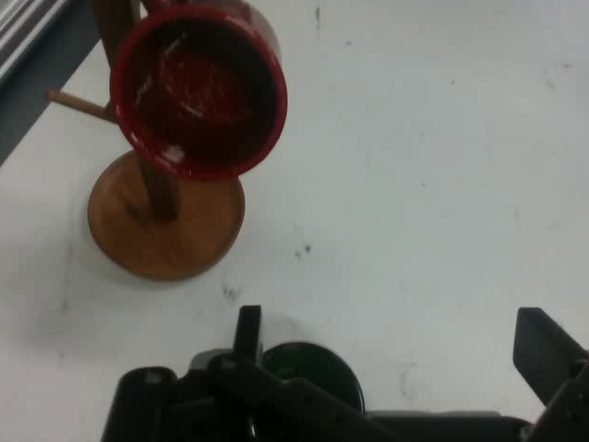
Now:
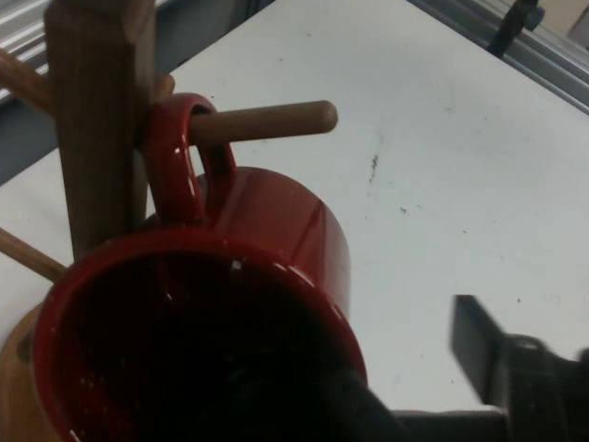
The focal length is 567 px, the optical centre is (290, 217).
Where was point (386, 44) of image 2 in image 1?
out of view
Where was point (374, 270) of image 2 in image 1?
[335, 93]
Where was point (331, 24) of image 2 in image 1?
out of view
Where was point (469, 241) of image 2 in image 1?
[406, 51]
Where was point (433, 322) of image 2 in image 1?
[388, 116]
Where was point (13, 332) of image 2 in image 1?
[91, 194]
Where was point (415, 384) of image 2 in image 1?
[383, 159]
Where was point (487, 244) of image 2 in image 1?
[421, 49]
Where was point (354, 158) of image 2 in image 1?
[299, 15]
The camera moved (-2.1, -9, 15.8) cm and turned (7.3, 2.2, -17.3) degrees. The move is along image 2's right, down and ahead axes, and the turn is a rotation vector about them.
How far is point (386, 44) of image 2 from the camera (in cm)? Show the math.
Same point in image 1: out of view, so can't triangulate
Depth by eye ~ 70.2 cm
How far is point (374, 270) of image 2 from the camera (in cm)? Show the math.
Same point in image 1: (335, 93)
Lens distortion: small
Corrected for the turn = (335, 93) rotated by (-7.3, -2.2, 17.3) degrees = (336, 181)
Shift in y = 181 - 270 = -89 px
Pixels from centre = 181 - 217 = -36 px
Depth = (focal length * move down - pixels from centre * move ahead) / shift = (567 * (-9) - (-36) * 15.8) / (-89) = (-5103 - (-568.8)) / (-89) = -4534.2 / (-89) = 50.9 cm
